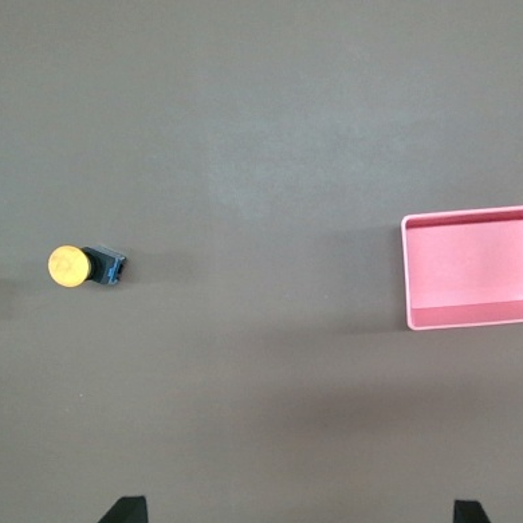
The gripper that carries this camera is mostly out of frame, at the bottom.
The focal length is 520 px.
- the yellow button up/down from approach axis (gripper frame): 2.9 inches up
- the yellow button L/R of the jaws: left
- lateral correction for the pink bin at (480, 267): right
